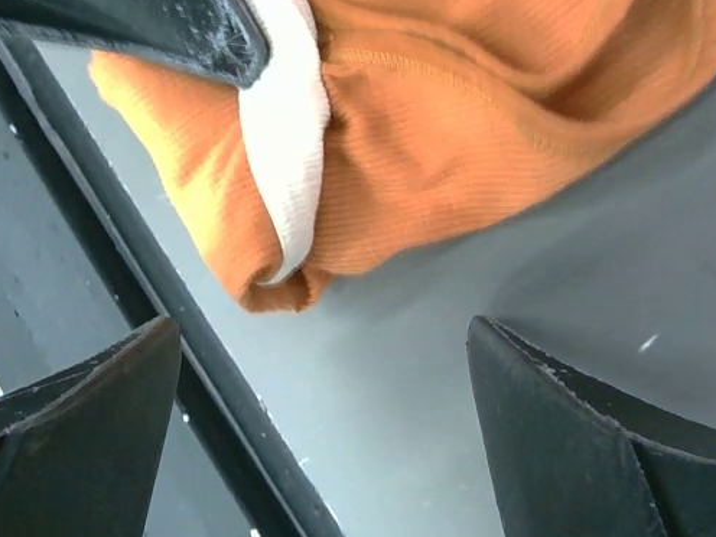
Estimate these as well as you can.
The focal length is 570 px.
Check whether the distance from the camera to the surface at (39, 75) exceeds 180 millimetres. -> yes
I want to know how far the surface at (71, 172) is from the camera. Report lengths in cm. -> 24.4 centimetres
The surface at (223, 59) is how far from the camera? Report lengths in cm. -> 13.2 centimetres
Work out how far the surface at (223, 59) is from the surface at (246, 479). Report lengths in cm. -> 16.4 centimetres
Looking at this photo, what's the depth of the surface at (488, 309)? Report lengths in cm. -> 15.2 centimetres
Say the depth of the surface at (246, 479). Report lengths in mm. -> 225 millimetres
